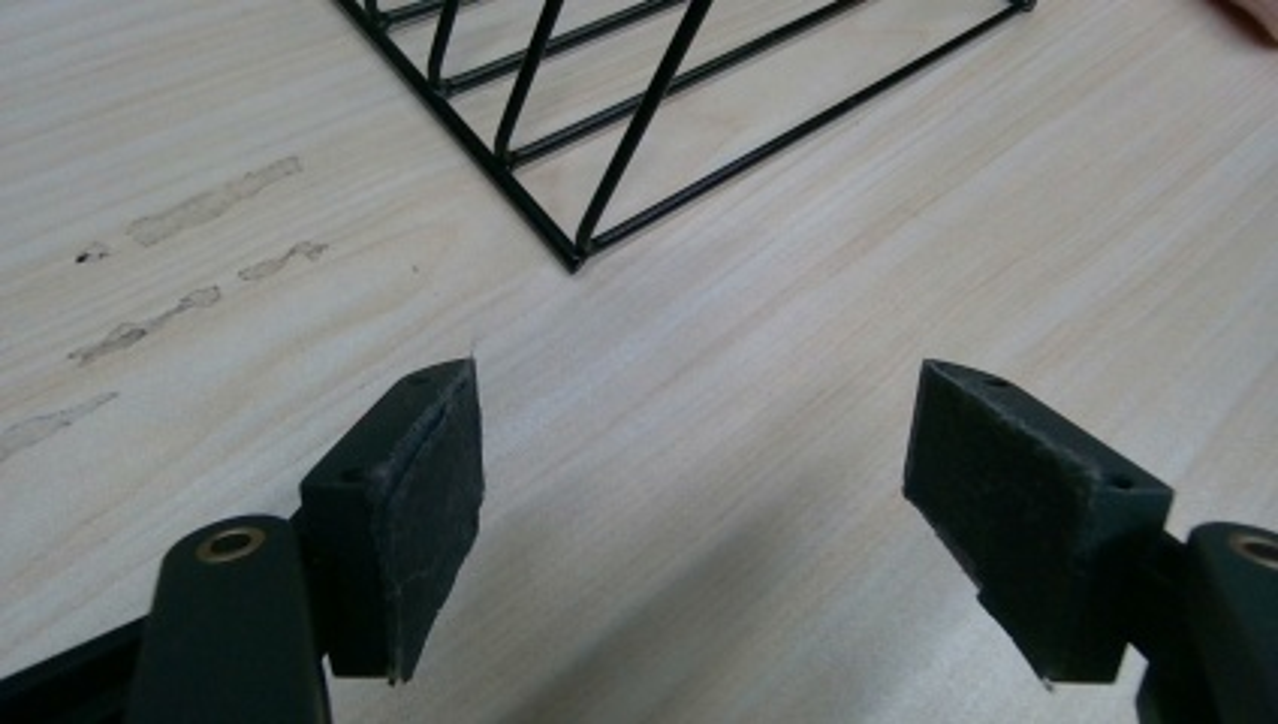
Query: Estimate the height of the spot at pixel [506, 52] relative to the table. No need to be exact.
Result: Roughly 0.00 meters
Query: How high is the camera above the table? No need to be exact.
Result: Roughly 0.13 meters
